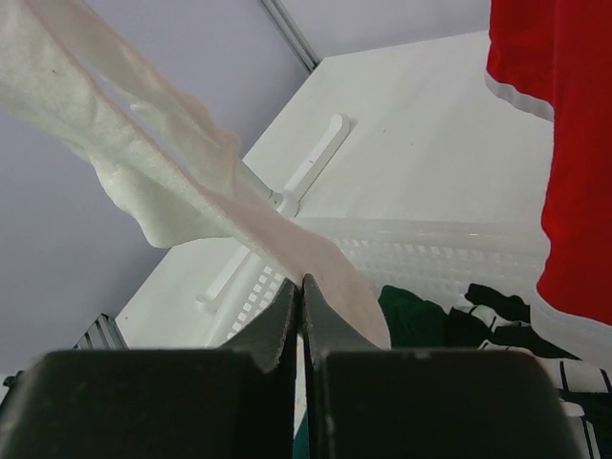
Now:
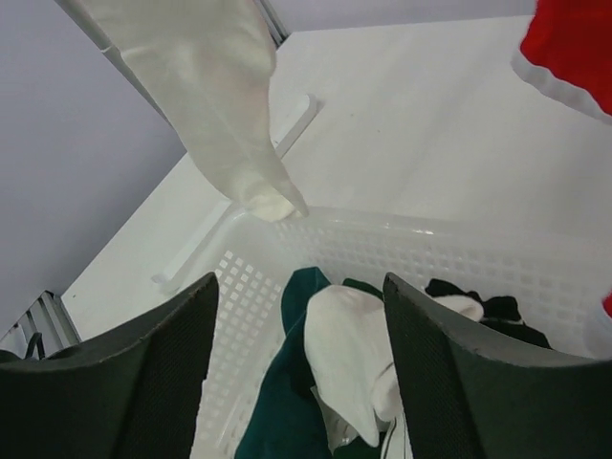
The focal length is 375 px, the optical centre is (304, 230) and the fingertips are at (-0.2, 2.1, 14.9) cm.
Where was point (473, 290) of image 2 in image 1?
[513, 293]
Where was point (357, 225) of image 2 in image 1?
[391, 233]
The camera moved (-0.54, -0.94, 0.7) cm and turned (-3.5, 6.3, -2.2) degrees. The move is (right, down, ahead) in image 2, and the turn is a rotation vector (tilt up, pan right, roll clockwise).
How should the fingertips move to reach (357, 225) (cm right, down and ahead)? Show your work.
In image 1: (391, 233)
Lens distortion: small
Without the rotation = (391, 233) rotated by (3.5, -6.3, 2.2) degrees = (349, 213)
Parallax in y = 213 - 225 = -12 px
Pixels from centre = 213 - 230 = -17 px
Depth = (focal length × move down - pixels from centre × move ahead) / parallax = (375 × (-0.94) - (-17) × 0.7) / (-12) = (-352.5 - (-11.9)) / (-12) = -340.6 / (-12) = 28.4 cm
Right of the camera = (x - centre x) × depth / focal length = (357 - 304) × 28.4 / 375 = 4.0 cm
Down from the camera = (y - centre y) × depth / focal length = (225 - 230) × 28.4 / 375 = -0.4 cm
Offset = (right, down, depth) - fingertips = (4.0, -0.4, 28.4) - (-0.2, 2.1, 14.9) = (4.2, -2.5, 13.5) cm
Between the fingers? no
